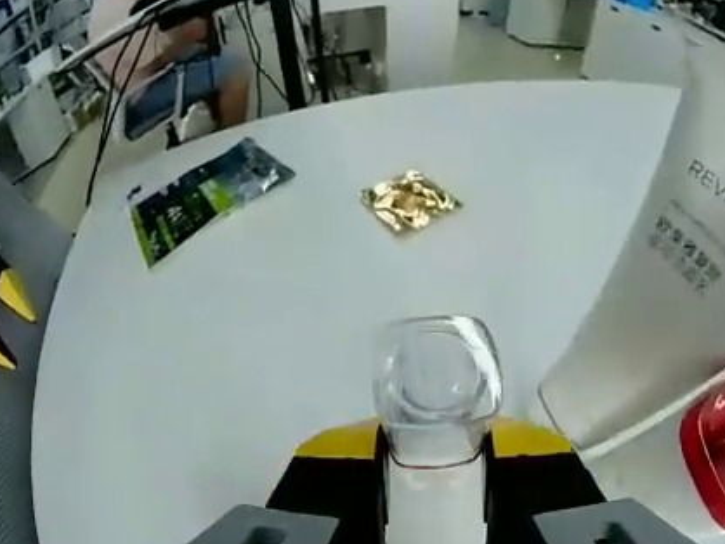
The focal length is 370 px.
- How much extra depth does point (389,44) have over point (595,345) in inches?
- Roughly 59.0 in
- Which one is more in the foreground, point (404,78) or point (602,283)?
- Point (602,283)
- From where this photo was taken, how far away is point (276,459) in inches?
- Roughly 7.0 in
- So how far away from us is point (344,439) in this picture in inches?
- Roughly 3.7 in
- how far away is point (375,146) from the camera in this shot
Measure in inches.
- Roughly 13.9 in
- Calculate the distance from point (595,345) to point (375,146). Measure in inches.
- Roughly 11.9 in
- Point (404,78) to point (276,459), how far in inches?
- Roughly 77.9 in
